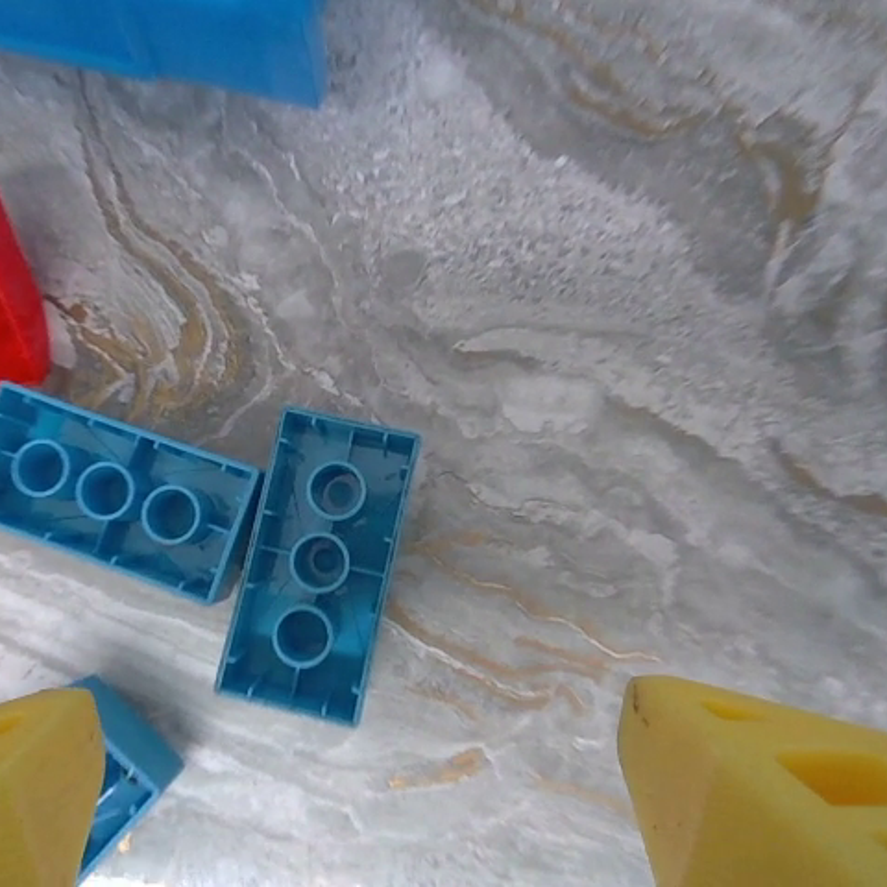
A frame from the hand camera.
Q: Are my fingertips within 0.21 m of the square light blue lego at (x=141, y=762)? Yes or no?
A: yes
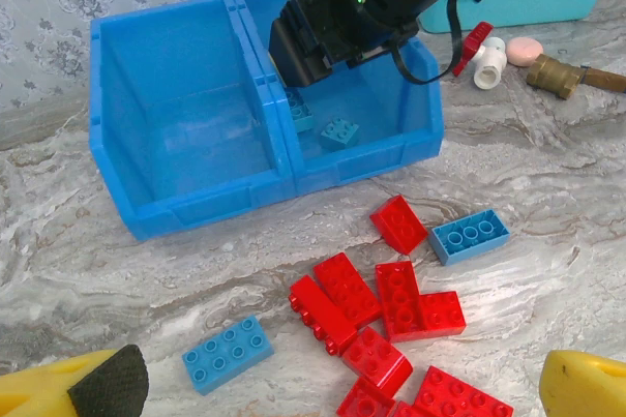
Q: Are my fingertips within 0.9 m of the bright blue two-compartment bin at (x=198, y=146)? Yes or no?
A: yes
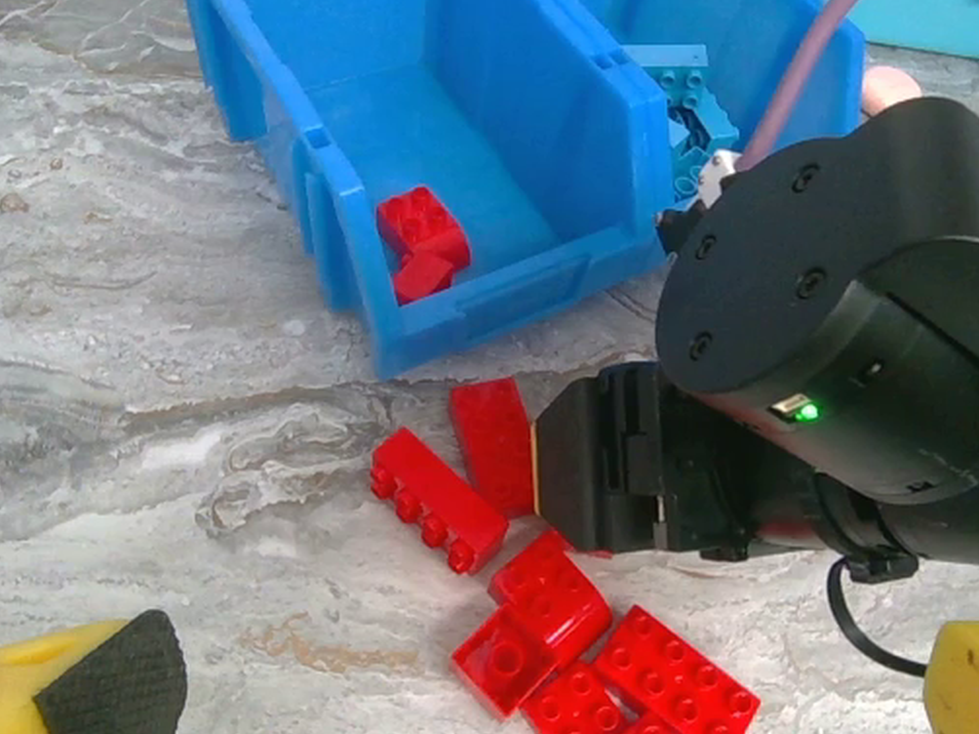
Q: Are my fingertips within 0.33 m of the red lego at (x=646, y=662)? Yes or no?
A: yes
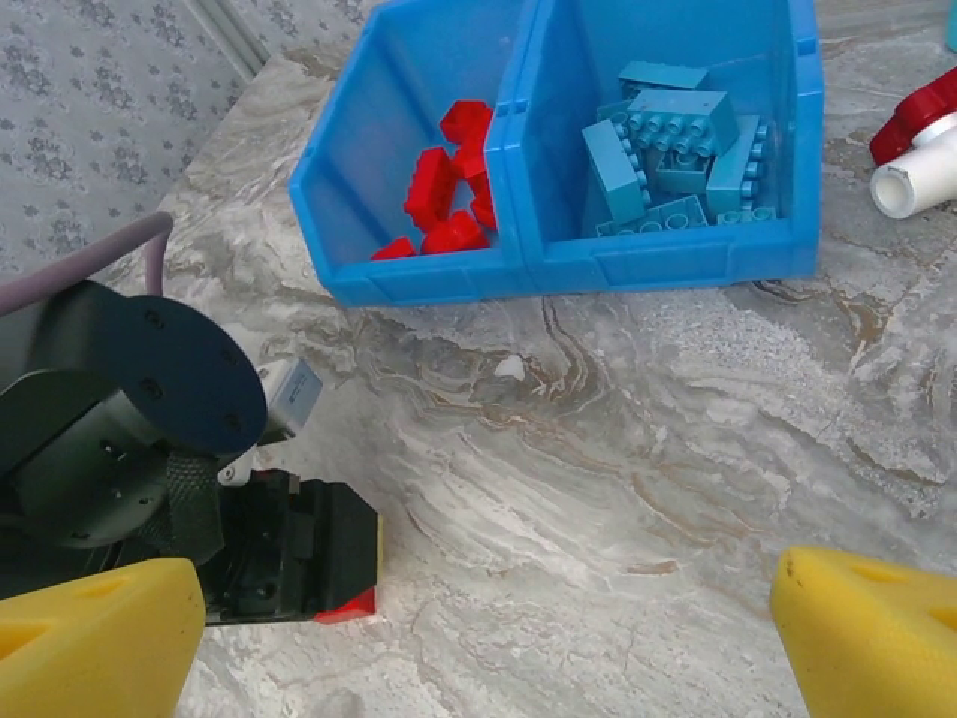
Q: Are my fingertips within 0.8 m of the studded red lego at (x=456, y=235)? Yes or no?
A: yes
